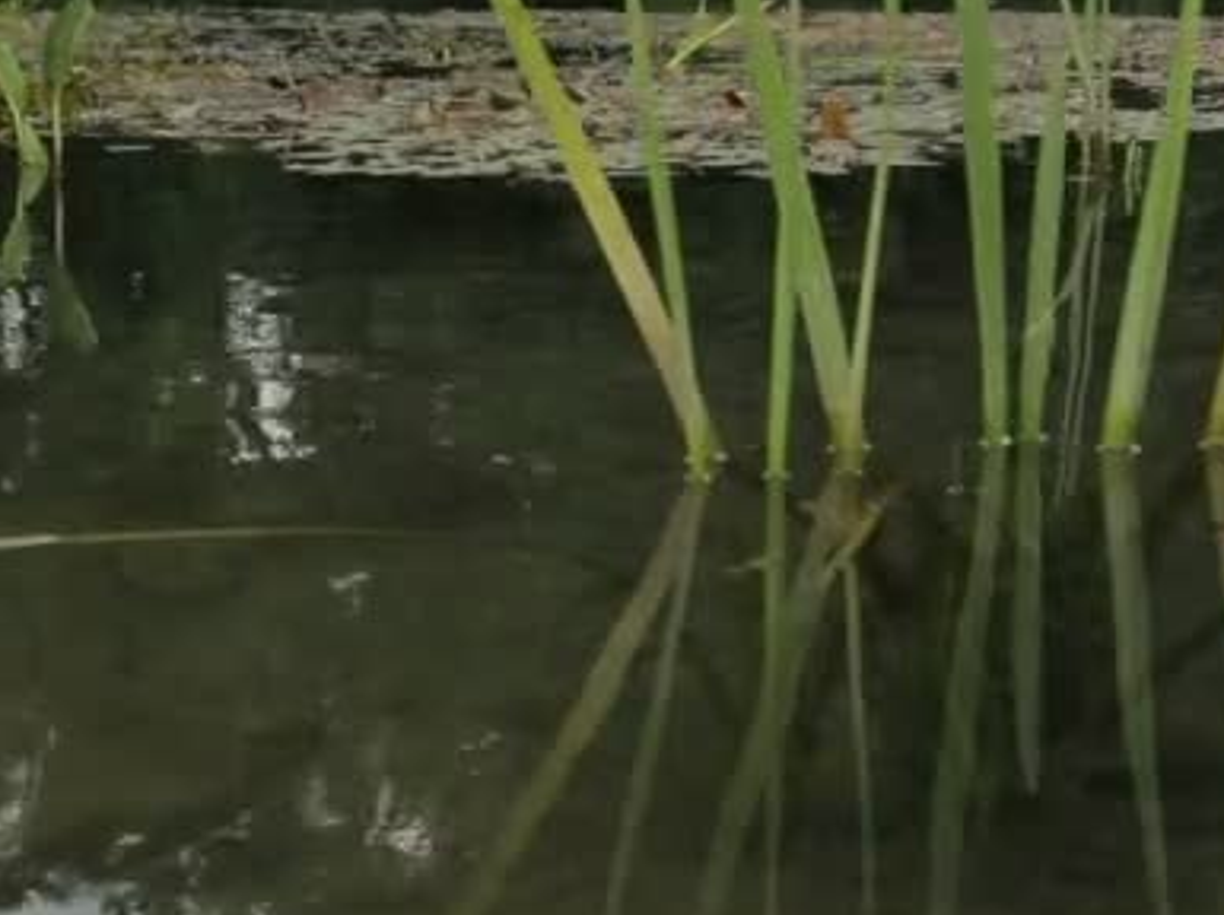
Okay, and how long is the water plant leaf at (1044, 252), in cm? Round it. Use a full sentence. Along its longest axis, the water plant leaf at (1044, 252) measures 32 centimetres.
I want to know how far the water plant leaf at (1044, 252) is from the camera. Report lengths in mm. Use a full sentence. Measured from the camera, the water plant leaf at (1044, 252) is 3056 millimetres away.
